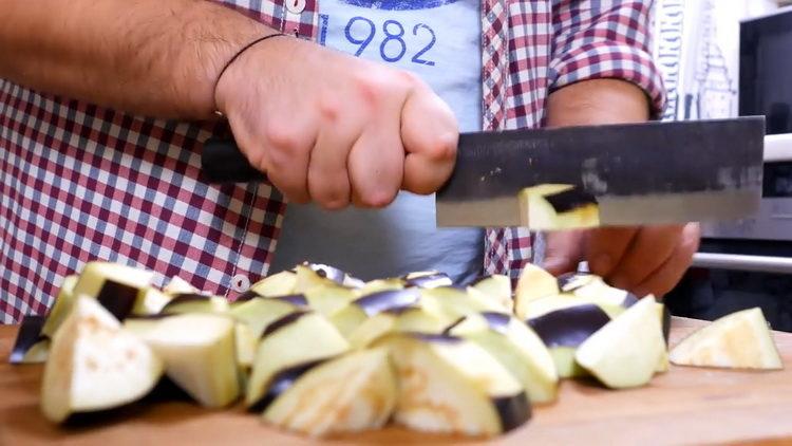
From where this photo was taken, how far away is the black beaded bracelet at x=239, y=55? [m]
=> Around 0.692 m.
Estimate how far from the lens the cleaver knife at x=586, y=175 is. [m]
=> I'd say 0.689 m.
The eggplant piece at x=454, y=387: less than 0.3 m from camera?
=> no
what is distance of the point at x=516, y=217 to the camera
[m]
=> 0.701 m.
